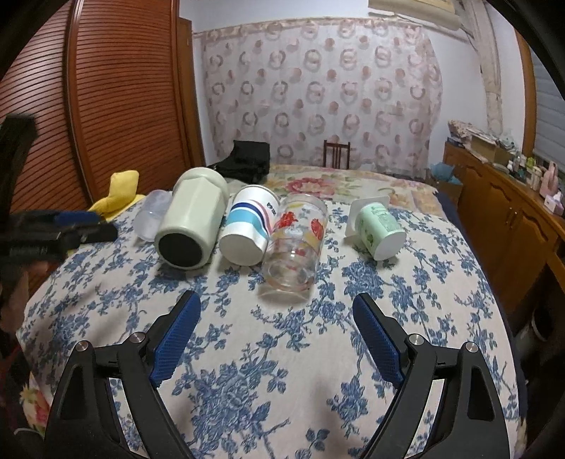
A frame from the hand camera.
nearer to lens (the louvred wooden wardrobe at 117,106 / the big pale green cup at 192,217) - the big pale green cup
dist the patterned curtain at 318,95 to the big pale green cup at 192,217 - 74.2 inches
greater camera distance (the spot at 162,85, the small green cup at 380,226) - the spot at 162,85
